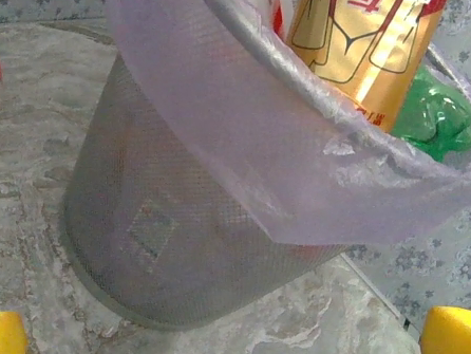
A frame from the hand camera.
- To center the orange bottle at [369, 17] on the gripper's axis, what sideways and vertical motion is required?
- 6.7cm right and 5.6cm up.
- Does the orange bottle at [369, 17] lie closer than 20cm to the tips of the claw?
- Yep.
